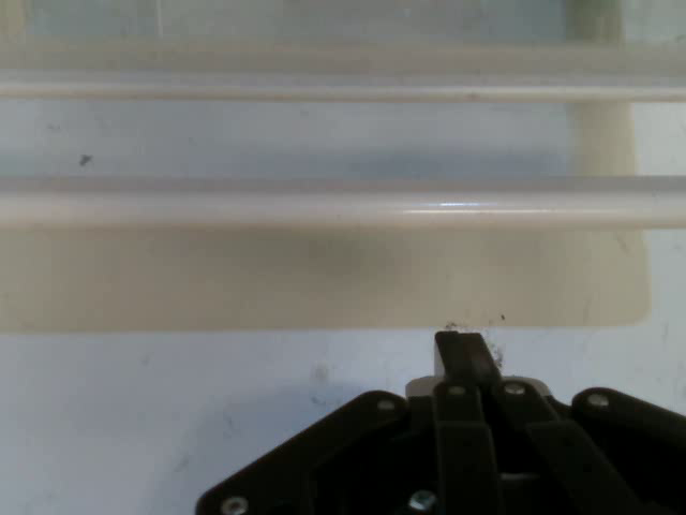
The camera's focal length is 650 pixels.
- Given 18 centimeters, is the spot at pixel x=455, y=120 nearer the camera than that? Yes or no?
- no
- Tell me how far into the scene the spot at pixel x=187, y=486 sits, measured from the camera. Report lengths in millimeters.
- The camera is 304 millimeters from the spot at pixel x=187, y=486.
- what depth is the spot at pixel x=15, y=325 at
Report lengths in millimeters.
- Its depth is about 329 millimeters.
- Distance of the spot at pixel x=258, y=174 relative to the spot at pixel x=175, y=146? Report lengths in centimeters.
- Around 5.1 centimeters.
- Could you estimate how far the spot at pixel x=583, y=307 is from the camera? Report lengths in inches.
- I'd say 13.6 inches.
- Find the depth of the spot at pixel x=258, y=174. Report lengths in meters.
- It's roughly 0.367 meters from the lens.
